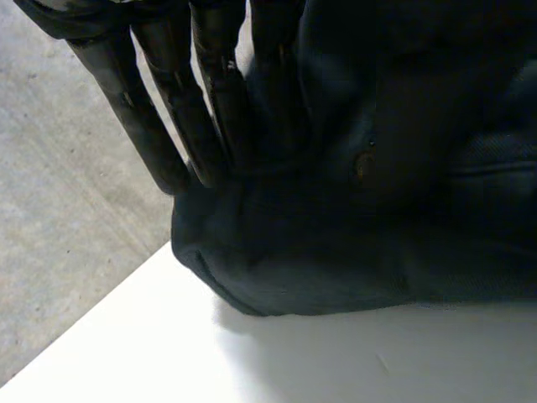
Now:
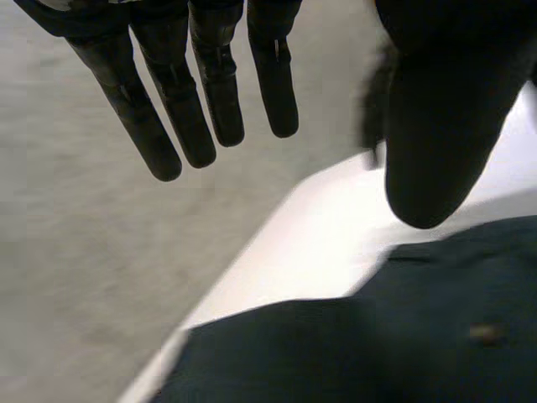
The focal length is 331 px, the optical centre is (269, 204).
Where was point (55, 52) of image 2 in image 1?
out of view
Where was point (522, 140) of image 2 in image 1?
out of view
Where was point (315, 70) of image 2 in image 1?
out of view
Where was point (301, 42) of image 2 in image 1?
out of view
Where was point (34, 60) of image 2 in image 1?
out of view
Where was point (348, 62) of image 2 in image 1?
out of view
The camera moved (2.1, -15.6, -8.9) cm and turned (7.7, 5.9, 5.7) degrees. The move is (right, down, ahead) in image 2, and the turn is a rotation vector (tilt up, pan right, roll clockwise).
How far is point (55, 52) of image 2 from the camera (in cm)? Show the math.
Same point in image 1: out of view, so can't triangulate
Depth ≈ 66.3 cm
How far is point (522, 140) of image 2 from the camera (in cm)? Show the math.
Same point in image 1: out of view, so can't triangulate
Depth ≈ 37.6 cm
